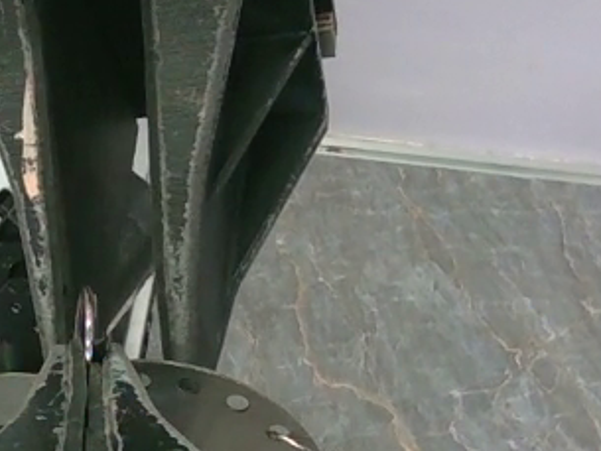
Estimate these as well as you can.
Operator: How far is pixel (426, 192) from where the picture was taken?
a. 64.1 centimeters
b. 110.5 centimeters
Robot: a
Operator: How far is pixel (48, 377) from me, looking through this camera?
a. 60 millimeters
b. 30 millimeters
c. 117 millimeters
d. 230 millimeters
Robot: c
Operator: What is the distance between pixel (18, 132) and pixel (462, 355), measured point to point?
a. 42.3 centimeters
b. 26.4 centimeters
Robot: a
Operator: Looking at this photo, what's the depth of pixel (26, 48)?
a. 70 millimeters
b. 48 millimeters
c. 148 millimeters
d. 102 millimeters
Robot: c
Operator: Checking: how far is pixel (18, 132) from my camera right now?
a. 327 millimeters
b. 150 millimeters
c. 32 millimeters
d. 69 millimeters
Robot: b
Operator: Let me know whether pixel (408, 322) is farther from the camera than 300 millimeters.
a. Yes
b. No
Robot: a
